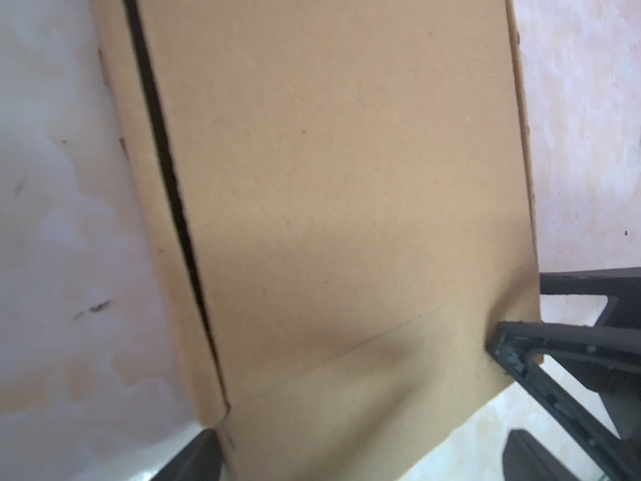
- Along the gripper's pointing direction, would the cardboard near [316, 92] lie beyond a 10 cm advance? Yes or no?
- no
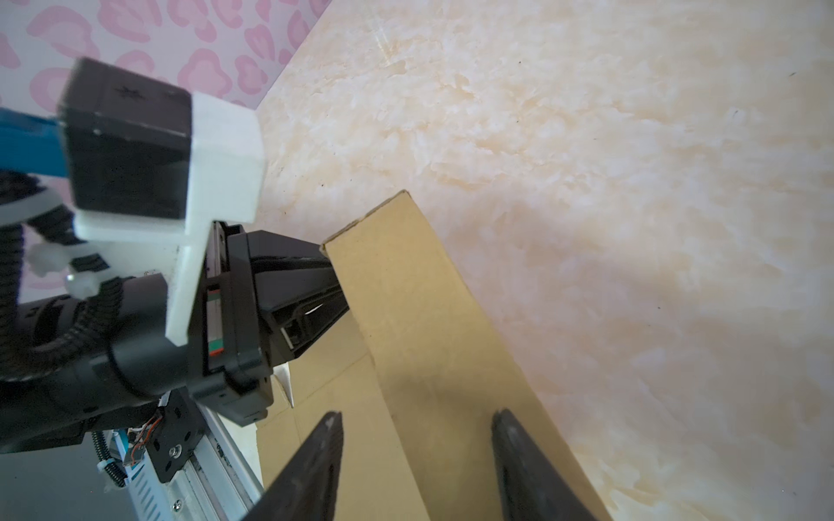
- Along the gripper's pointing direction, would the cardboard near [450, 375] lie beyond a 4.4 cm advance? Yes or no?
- no
